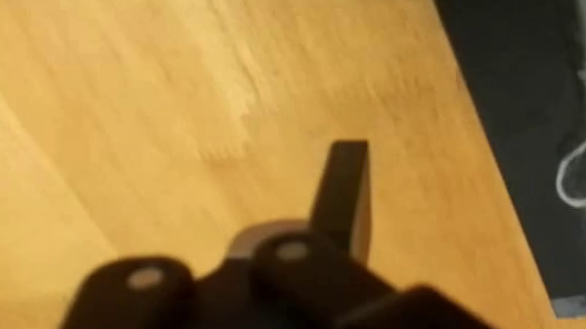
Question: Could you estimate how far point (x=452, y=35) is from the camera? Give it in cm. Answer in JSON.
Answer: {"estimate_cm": 15.1}

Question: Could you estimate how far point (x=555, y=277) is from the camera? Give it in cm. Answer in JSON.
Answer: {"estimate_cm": 18.4}

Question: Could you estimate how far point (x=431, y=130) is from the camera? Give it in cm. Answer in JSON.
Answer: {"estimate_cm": 24.6}

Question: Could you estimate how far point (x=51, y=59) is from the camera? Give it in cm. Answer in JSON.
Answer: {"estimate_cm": 26.8}

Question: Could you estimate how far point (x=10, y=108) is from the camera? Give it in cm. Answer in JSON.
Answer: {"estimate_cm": 28.9}

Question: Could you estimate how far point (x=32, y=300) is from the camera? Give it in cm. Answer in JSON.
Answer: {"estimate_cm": 36.7}

